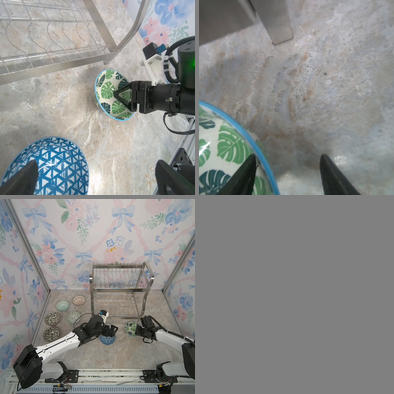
Input: Determine if the blue-triangle bowl at (58, 163) is positioned left of the end effector.
Output: yes
Input: What is the depth gap between the gripper fingertips and the blue-triangle bowl at (58, 163), along the approach direction only? [centimetres] Tell me briefly.
Output: Estimated 8.5 centimetres.
